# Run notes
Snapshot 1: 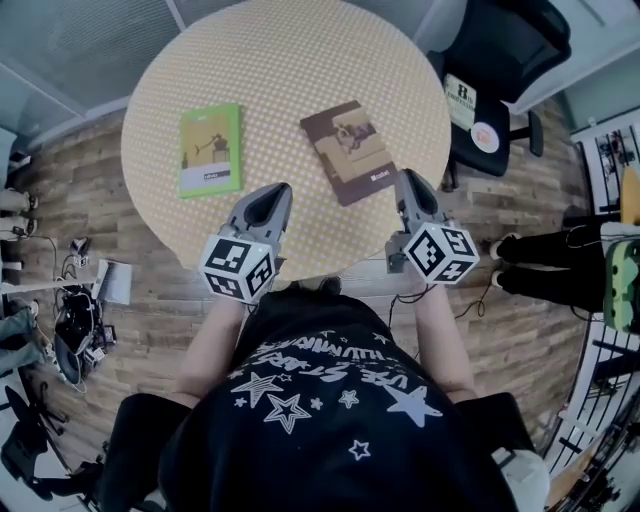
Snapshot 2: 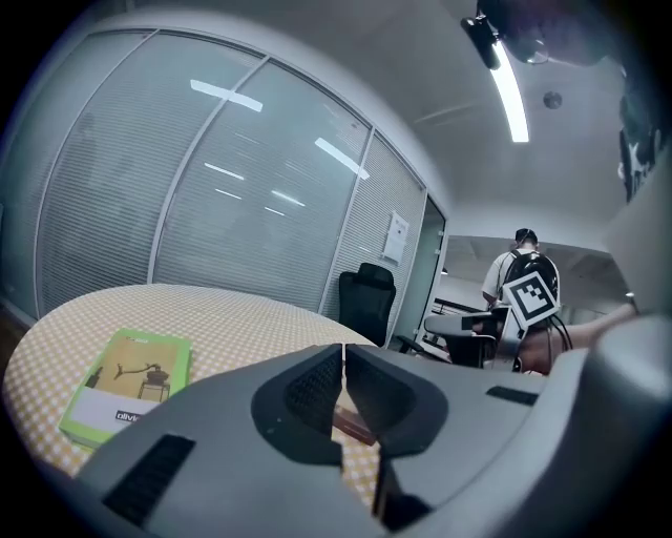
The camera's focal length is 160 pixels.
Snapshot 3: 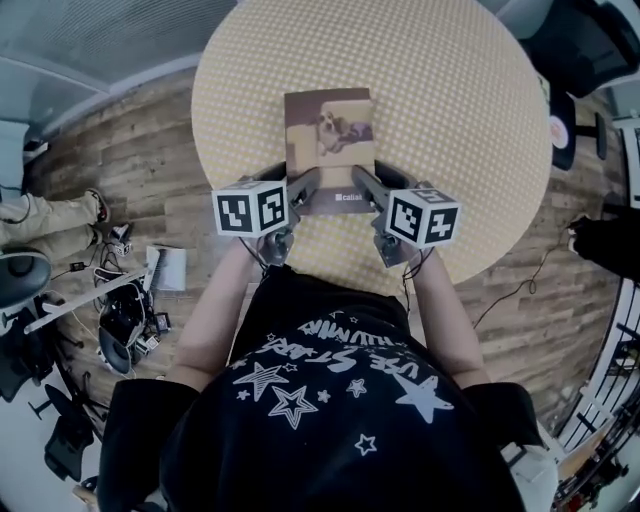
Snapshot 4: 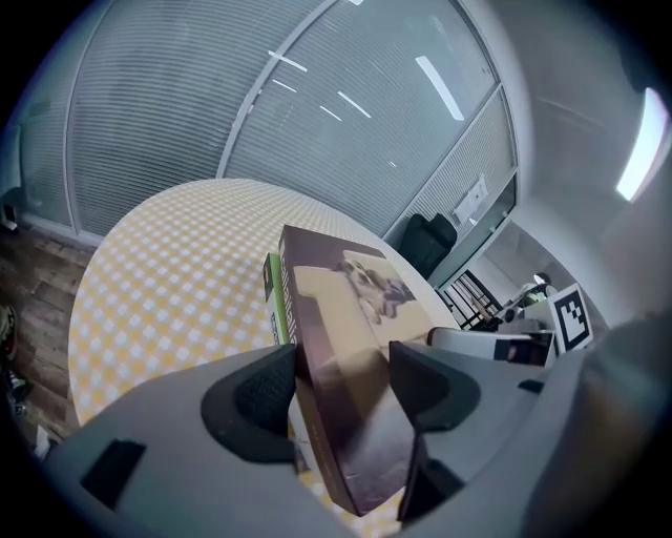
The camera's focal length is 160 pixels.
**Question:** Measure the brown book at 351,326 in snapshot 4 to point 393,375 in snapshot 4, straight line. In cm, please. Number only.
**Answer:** 4.3

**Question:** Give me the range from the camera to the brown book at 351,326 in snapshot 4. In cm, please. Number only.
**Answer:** 10.8

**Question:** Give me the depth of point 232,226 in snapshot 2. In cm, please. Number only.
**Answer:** 76.3

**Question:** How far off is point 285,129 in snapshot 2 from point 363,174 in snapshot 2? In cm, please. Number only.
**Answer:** 69.9

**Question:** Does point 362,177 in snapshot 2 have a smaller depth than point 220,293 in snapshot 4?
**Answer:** nope

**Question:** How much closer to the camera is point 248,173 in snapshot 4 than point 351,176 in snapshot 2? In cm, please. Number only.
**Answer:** 53.8

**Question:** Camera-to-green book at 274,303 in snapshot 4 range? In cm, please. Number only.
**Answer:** 15.9

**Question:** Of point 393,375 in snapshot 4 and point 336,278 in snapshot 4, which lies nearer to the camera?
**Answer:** point 393,375 in snapshot 4

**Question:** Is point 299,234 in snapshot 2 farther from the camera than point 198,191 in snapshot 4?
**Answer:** yep

